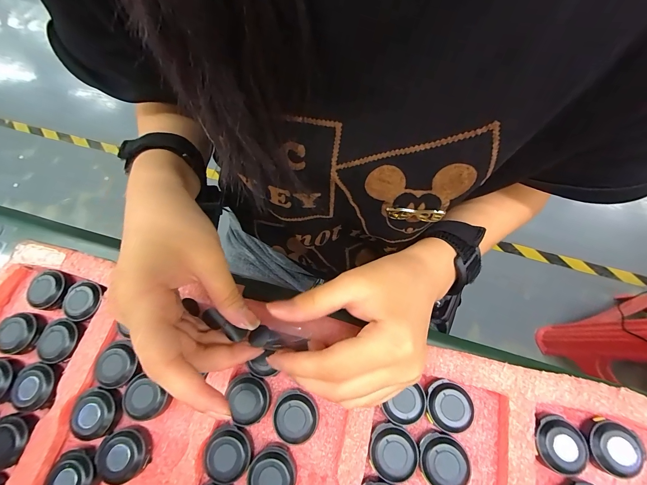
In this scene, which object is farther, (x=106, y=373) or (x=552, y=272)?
(x=552, y=272)

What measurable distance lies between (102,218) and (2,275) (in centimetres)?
110.3

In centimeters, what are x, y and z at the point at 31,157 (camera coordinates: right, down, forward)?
(-129.9, -37.8, 125.5)

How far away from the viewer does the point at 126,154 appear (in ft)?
0.67

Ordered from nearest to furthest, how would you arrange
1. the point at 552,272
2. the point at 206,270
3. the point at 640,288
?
the point at 206,270 → the point at 640,288 → the point at 552,272

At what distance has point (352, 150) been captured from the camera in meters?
0.16

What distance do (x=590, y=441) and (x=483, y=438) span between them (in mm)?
60

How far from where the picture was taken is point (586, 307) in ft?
3.26

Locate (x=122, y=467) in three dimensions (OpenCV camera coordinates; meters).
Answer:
(-0.123, 0.138, 0.173)

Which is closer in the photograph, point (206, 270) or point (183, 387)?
point (183, 387)

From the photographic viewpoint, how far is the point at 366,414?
0.593ft

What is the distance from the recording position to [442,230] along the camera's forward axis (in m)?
0.21

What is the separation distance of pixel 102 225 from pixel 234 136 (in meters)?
1.27

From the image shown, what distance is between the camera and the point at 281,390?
0.644 feet

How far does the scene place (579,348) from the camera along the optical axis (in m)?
0.79

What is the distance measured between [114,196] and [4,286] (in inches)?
45.73

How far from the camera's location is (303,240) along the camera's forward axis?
23.8 centimetres

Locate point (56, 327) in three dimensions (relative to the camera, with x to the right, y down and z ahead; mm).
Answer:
(-193, 61, 205)

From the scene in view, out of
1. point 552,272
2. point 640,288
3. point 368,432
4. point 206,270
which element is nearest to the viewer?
point 206,270

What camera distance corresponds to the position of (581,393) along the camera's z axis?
18.0 centimetres

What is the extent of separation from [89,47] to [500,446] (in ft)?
1.28

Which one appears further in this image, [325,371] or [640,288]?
[640,288]

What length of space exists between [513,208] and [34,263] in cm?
41.3
